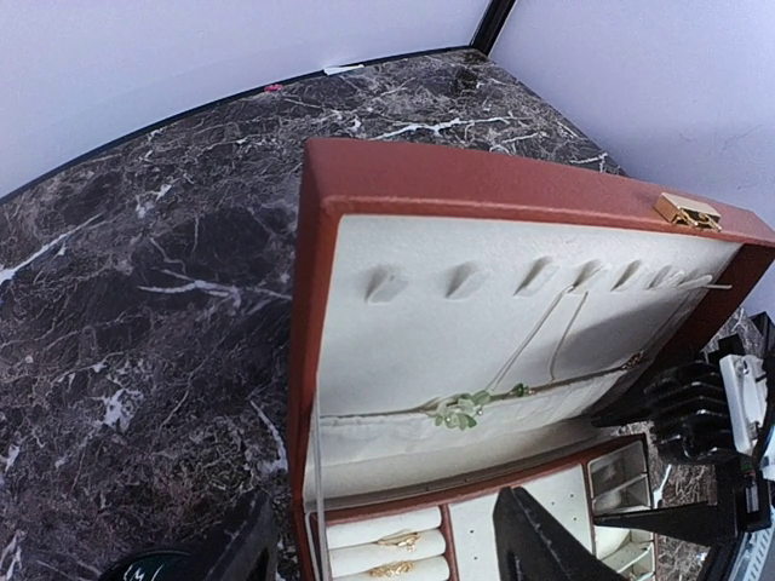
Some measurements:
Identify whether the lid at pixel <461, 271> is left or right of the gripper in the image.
Right.
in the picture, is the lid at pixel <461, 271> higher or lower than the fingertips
Higher.
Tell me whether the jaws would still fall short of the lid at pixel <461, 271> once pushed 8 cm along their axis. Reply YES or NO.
NO.
